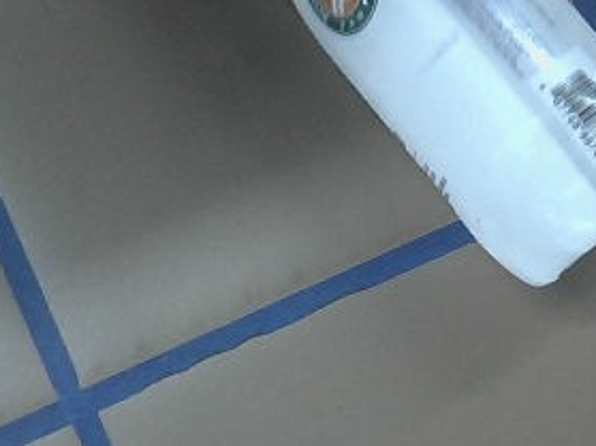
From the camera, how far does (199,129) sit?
391 mm

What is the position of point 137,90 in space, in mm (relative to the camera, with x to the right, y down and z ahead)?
(-60, -50, 397)

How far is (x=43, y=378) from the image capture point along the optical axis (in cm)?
37.9

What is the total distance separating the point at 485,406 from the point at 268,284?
0.308 ft

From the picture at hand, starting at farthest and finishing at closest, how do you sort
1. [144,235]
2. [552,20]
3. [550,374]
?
1. [144,235]
2. [550,374]
3. [552,20]

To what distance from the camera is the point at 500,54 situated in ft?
1.041

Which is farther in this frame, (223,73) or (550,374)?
(223,73)

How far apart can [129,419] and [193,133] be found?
0.110 m

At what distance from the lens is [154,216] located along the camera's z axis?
0.387m

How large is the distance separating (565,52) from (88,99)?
183mm

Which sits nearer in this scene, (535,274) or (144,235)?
(535,274)

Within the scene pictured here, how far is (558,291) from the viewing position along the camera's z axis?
1.204 feet

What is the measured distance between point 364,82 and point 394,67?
0.016 meters

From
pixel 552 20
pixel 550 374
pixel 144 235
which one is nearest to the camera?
pixel 552 20

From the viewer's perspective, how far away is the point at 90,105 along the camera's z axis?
397 mm

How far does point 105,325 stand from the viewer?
0.381 m

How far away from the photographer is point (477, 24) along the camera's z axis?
12.60 inches

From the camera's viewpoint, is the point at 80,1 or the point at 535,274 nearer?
the point at 535,274

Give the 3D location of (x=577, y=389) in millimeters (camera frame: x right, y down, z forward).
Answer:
(104, 62, 359)

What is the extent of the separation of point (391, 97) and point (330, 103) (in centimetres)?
4.8

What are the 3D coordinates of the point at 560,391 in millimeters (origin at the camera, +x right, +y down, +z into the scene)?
(98, 63, 360)

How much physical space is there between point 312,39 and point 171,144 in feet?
0.221

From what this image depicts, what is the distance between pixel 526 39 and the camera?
317 mm
